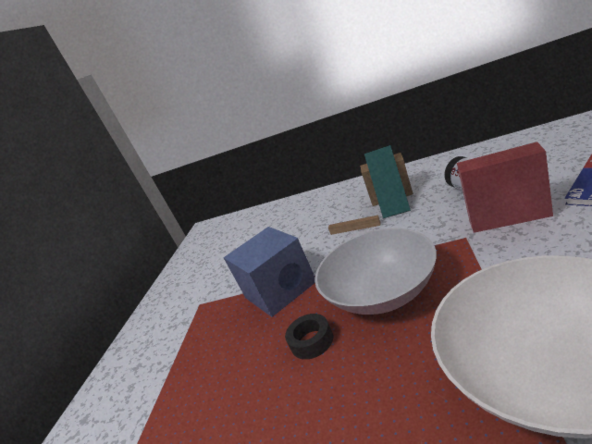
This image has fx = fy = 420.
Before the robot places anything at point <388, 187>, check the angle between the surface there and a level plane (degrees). 52°
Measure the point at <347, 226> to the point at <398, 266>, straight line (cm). 14.8 cm
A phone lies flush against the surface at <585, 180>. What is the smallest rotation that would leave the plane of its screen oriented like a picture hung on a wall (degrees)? 90°
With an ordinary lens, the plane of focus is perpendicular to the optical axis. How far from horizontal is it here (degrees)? 64°
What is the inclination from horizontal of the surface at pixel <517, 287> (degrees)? 48°
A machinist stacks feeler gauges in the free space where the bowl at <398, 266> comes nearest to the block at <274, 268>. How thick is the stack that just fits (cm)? 3.1 cm
